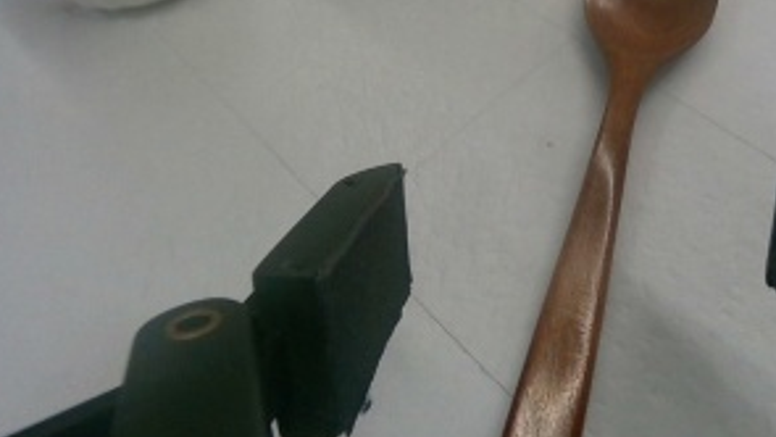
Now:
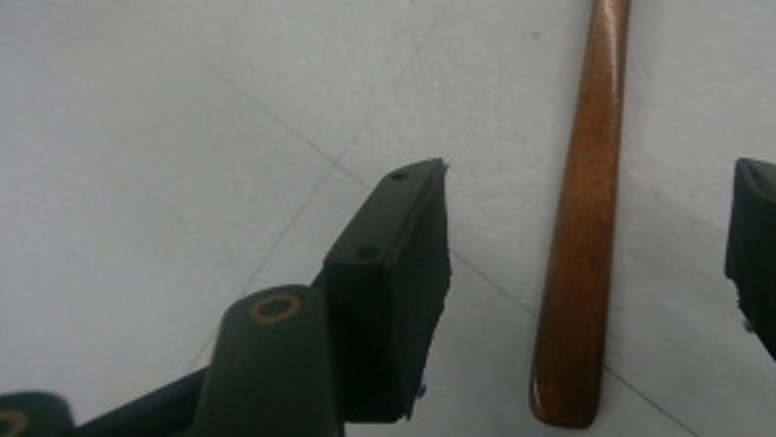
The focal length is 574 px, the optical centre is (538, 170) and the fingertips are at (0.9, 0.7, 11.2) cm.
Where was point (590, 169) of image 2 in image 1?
[586, 247]
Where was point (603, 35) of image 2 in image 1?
[608, 137]
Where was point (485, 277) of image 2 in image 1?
[466, 351]
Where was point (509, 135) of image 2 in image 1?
[512, 221]
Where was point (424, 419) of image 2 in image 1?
out of view
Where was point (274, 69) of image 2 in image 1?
[313, 143]
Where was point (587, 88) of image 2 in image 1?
[589, 180]
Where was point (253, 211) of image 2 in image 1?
[249, 258]
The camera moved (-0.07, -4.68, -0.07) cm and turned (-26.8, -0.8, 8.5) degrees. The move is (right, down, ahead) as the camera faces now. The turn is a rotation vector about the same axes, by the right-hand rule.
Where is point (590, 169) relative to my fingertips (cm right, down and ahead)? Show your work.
Match in image 1: (586, 247)
Lens distortion: small
With the camera's turn undone = (586, 247) rotated by (26.8, 0.8, -8.5) degrees = (587, -38)
Shift in y = -38 − 169 = -207 px
Pixels from centre = -38 − 170 = -208 px
Depth = (focal length × move down − pixels from centre × move ahead) / shift = (574 × (-4.68) − (-208) × (-0.07)) / (-207) = (-2686.32 − 14.56) / (-207) = -2700.88 / (-207) = 13.0 cm
Right of the camera = (x − centre x) × depth / focal length = (590 − 538) × 13.0 / 574 = 1.2 cm
Down from the camera = (y − centre y) × depth / focal length = (169 − 170) × 13.0 / 574 = 0.0 cm
From the fingertips = (right, down, depth) − fingertips = (1.2, 0.0, 13.0) − (0.9, 0.7, 11.2) = (0.3, -0.7, 1.8) cm
Between the fingers? no
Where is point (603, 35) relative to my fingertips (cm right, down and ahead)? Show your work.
Match in image 1: (608, 137)
Lens distortion: small
With the camera's turn undone = (608, 137) rotated by (26.8, 0.8, -8.5) degrees = (599, -175)
Shift in y = -175 − 35 = -210 px
Pixels from centre = -175 − 170 = -345 px
Depth = (focal length × move down − pixels from centre × move ahead) / shift = (574 × (-4.68) − (-345) × (-0.07)) / (-210) = (-2686.32 − 24.15) / (-210) = -2710.47 / (-210) = 12.9 cm
Right of the camera = (x − centre x) × depth / focal length = (603 − 538) × 12.9 / 574 = 1.5 cm
Down from the camera = (y − centre y) × depth / focal length = (35 − 170) × 12.9 / 574 = -3.0 cm
From the fingertips = (right, down, depth) − fingertips = (1.5, -3.0, 12.9) − (0.9, 0.7, 11.2) = (0.6, -3.7, 1.7) cm
Between the fingers? no
